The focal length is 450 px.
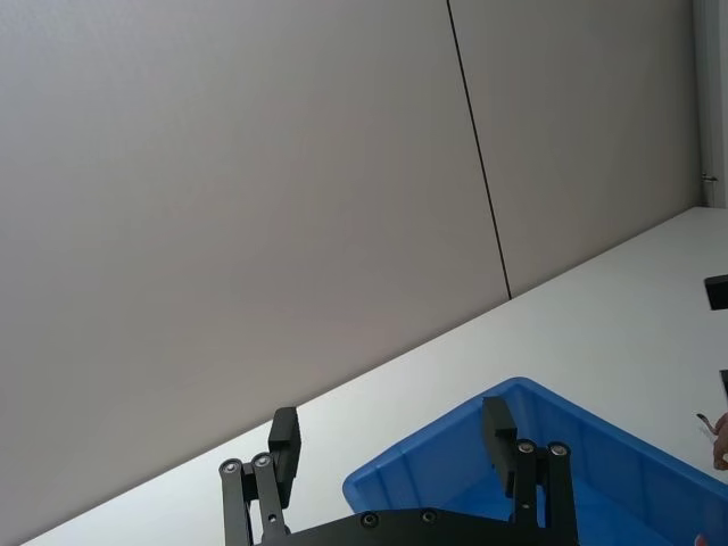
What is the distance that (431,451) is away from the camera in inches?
13.58

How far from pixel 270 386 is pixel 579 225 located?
523mm

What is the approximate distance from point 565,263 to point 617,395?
32.1 cm

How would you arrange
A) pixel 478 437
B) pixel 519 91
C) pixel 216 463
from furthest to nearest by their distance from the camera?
pixel 519 91 → pixel 216 463 → pixel 478 437

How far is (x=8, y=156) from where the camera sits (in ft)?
1.347

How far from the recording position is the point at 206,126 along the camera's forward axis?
0.473 m

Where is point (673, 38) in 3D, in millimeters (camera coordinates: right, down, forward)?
(488, -363, 704)

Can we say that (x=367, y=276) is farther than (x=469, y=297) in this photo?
No

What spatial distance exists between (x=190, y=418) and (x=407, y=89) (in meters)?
0.472

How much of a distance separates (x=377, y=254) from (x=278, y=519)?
1.479 feet

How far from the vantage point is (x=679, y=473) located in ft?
0.838

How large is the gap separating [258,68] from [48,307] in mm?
327

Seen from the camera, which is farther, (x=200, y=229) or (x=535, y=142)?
(x=535, y=142)

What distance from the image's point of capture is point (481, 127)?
1.990 ft

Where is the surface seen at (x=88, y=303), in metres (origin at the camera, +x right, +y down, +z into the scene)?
(-0.283, 0.037, 0.454)

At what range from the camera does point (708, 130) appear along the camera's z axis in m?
0.735

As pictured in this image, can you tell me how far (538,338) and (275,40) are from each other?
1.517ft

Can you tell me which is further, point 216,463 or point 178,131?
point 216,463

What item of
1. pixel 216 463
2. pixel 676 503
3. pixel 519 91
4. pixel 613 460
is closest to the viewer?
pixel 676 503

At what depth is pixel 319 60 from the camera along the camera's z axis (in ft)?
1.670

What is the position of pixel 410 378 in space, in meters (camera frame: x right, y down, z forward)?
(0.054, 0.137, 0.551)

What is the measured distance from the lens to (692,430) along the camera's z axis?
1.188ft

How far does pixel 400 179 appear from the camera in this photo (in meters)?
0.573
